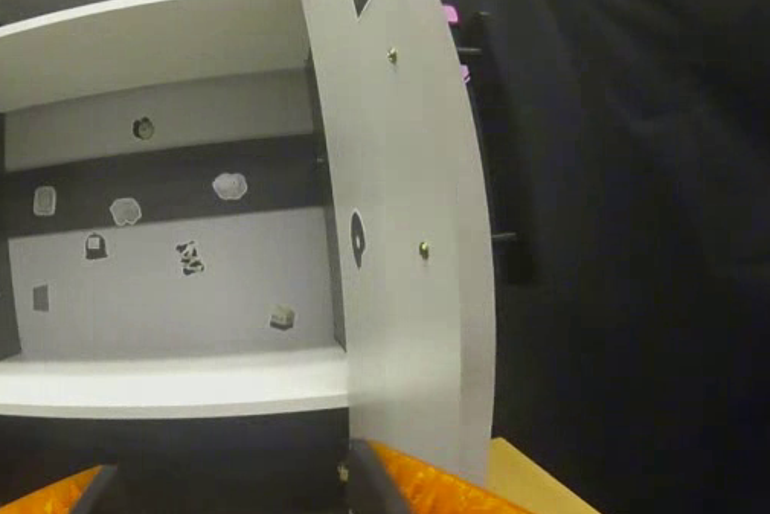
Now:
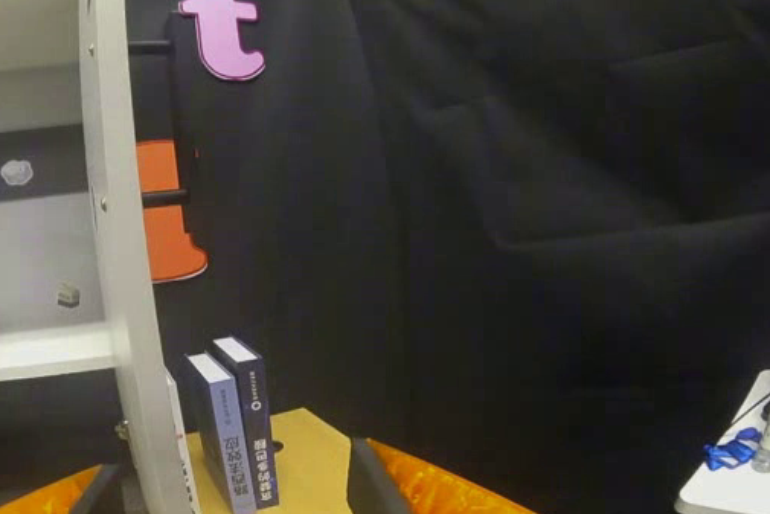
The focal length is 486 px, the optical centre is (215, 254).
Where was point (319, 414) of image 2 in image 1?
[516, 444]
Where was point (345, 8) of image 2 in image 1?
[543, 10]
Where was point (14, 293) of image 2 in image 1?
[224, 314]
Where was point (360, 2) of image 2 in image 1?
[556, 4]
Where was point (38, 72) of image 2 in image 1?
[248, 78]
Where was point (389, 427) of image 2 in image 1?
[579, 464]
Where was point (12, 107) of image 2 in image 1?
[221, 116]
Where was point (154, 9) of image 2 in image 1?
hidden
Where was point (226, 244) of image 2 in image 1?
hidden
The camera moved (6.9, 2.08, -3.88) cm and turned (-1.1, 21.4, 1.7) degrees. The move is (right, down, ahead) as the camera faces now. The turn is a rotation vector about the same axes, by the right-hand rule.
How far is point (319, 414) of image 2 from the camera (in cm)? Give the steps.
In image 1: (516, 444)
Lens distortion: too large to triangulate
Depth by eye ≈ 107.4 cm
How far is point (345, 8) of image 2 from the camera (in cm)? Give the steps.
In image 1: (543, 10)
Lens distortion: too large to triangulate
Depth by eye ≈ 104.6 cm
